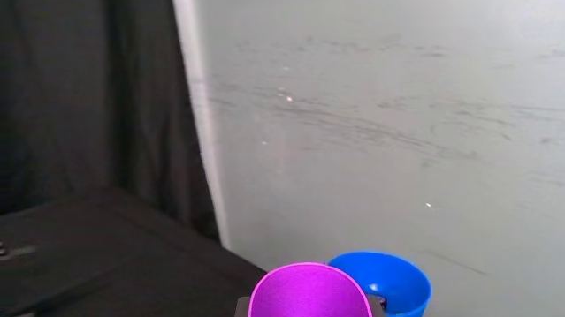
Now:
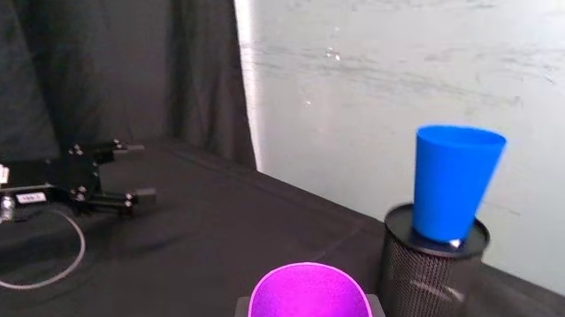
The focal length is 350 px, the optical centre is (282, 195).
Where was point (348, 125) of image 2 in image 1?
[305, 169]
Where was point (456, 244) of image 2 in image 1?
out of view
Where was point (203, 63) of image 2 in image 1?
[150, 102]
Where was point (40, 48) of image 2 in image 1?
out of view
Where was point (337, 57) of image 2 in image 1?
[289, 98]
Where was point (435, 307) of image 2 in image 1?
out of view
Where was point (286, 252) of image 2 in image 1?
out of view
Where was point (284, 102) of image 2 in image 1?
[240, 141]
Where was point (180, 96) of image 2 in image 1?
[126, 140]
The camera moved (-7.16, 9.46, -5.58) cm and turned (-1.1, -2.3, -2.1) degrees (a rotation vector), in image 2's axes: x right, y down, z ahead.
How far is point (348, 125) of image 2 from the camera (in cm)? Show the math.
Same point in image 1: (305, 169)
Lens distortion: small
Without the rotation = (305, 169) rotated by (1.1, 2.3, 2.1) degrees = (320, 163)
Parallax in y = 163 - 125 = 38 px
Pixels from centre = 163 - 195 = -32 px
Depth = (focal length * move down - pixels from centre * move ahead) / parallax = (350 * 9.46 - (-32) * (-5.58)) / 38 = (3311 - 178.56) / 38 = 3132.44 / 38 = 82.4 cm
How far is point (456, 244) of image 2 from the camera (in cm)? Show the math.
Same point in image 1: out of view, so can't triangulate
Depth by eye: about 27.4 cm
